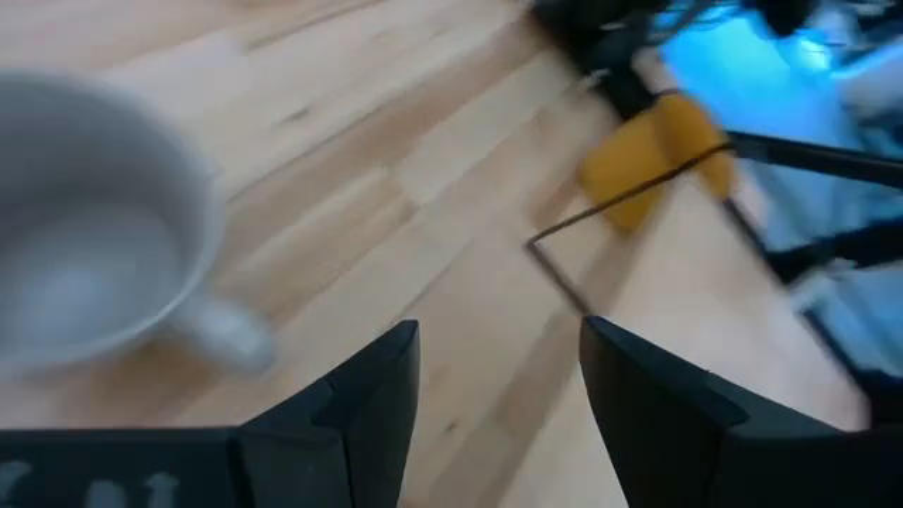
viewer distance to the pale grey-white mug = 9.3 in.
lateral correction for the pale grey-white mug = Left by 7.5 in.
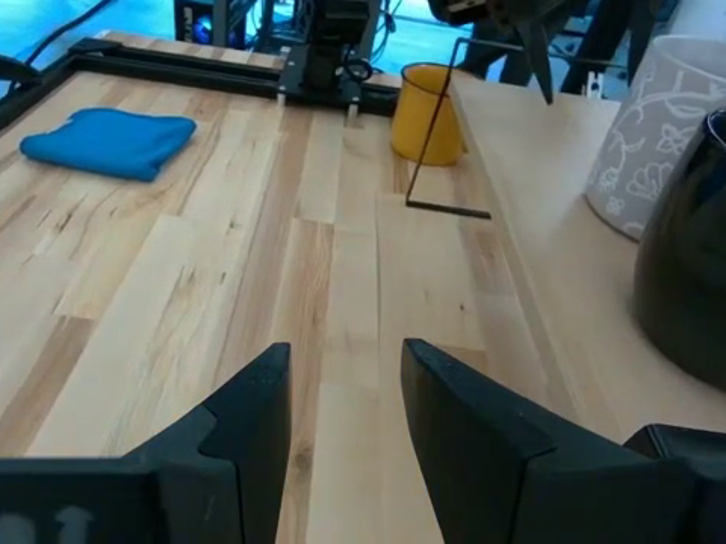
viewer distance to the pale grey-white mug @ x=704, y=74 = 9.1 in.
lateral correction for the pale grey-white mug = Right by 7.2 in.
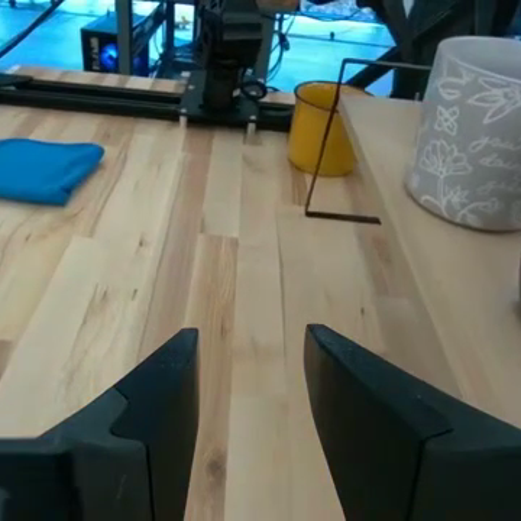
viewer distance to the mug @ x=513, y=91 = 9.6 in.
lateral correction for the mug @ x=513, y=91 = Right by 5.9 in.
